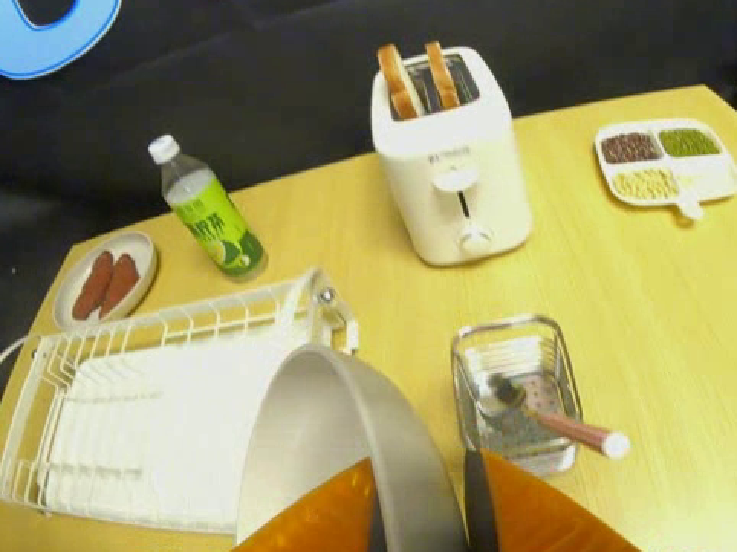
gripper opening for the toaster (cm)	11
the bottle camera distance (cm)	45
estimated depth of the white dish rack (cm)	43
3D dist the white plate at pixel 126,242 to the white dish rack at pixel 139,402 (cm)	33
the toaster compared to the white plate at pixel 126,242, nearer	toaster
